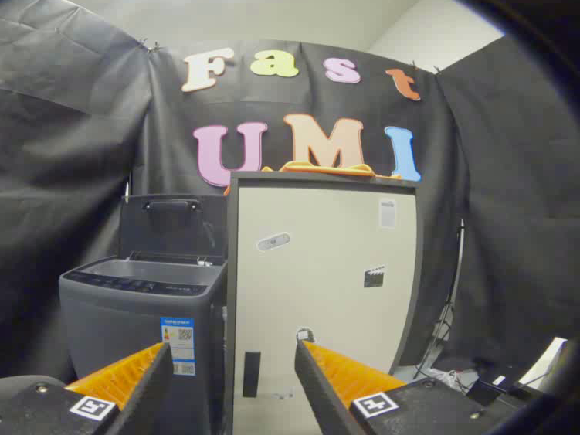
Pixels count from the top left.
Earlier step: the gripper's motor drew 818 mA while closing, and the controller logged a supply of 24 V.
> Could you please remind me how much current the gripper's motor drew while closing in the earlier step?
The gripper's motor drew 818 mA while closing.
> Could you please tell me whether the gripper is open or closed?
It is open.
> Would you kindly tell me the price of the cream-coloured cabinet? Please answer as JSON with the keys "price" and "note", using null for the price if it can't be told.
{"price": null, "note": "The price of the cabinet can't be told from the photo."}
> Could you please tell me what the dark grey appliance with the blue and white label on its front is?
It is a top-loading washing machine.
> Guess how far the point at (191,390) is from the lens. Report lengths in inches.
14.2
